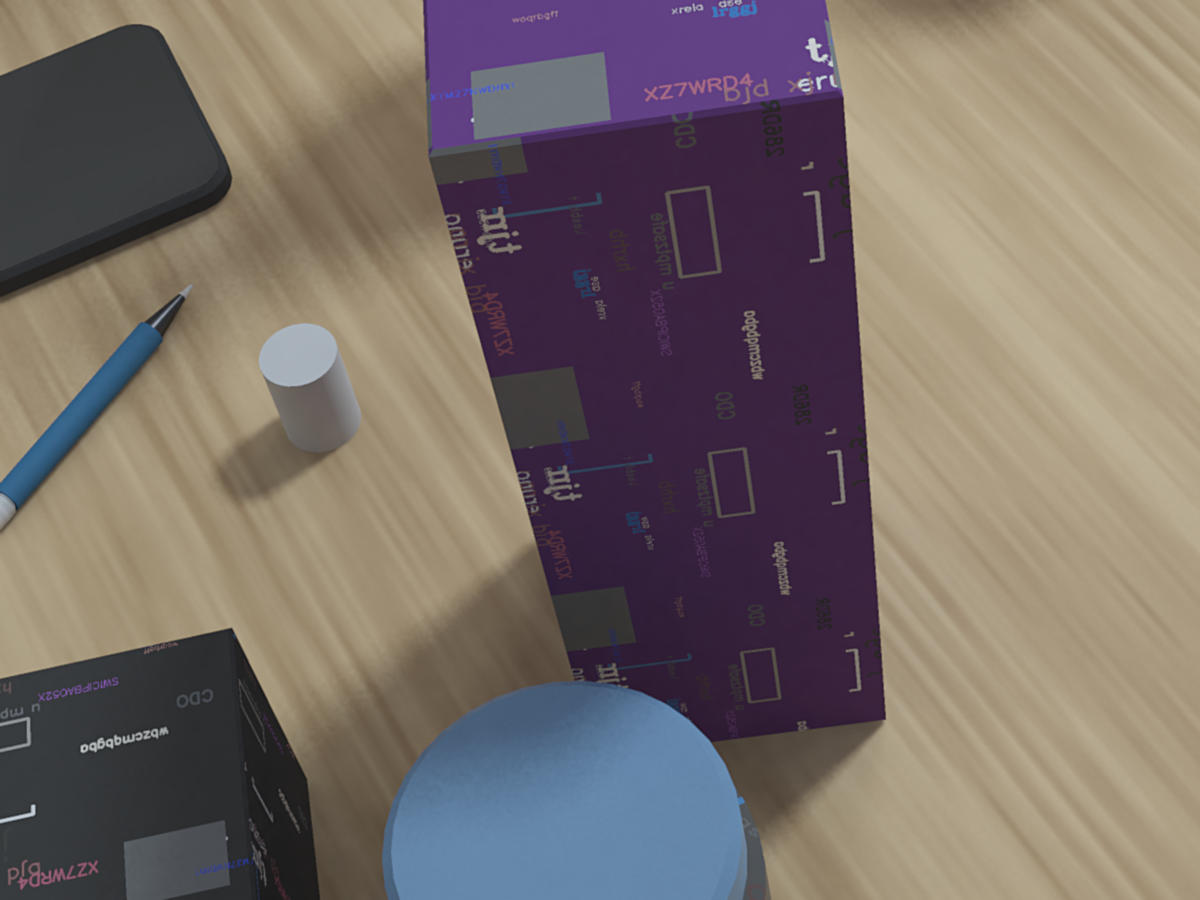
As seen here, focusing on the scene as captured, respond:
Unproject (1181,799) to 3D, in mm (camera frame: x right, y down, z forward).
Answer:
(123, 74, 490)

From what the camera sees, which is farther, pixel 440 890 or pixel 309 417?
pixel 309 417

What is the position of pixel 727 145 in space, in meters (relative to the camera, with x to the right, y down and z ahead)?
(0.020, -0.047, 0.362)

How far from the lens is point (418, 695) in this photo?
1.740 feet

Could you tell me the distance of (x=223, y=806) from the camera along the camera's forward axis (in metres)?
0.44

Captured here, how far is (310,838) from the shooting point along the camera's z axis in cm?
50.7

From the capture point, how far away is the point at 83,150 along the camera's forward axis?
0.64 meters

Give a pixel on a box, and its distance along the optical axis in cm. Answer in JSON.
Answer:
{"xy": [672, 338], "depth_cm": 39.9}

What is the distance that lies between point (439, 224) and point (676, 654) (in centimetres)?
17.8

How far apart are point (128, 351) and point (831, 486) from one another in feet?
0.75

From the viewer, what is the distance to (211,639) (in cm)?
46.6

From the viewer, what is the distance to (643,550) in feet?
1.48

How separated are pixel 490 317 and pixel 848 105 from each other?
0.26 m

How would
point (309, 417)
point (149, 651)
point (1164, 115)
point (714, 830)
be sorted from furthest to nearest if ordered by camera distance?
point (1164, 115) > point (309, 417) > point (149, 651) > point (714, 830)

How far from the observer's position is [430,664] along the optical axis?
1.755 feet

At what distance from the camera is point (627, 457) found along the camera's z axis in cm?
42.5

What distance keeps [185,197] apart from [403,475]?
4.39 inches

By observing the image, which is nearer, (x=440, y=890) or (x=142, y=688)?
(x=440, y=890)
